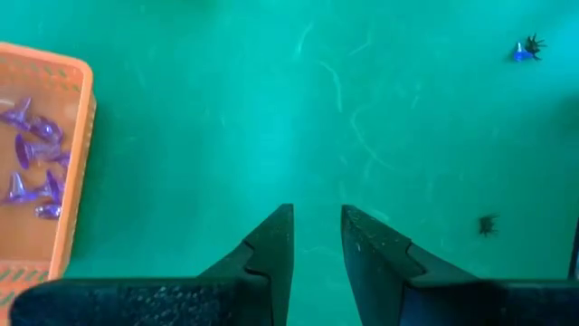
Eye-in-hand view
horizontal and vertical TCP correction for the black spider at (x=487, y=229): 0.222 m to the right; 0.134 m down.
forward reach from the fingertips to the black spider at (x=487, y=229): 0.205 m.
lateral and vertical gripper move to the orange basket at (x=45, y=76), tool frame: 0.165 m to the left; 0.046 m up.
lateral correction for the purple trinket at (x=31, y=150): 0.193 m to the left.
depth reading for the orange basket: 0.181 m.
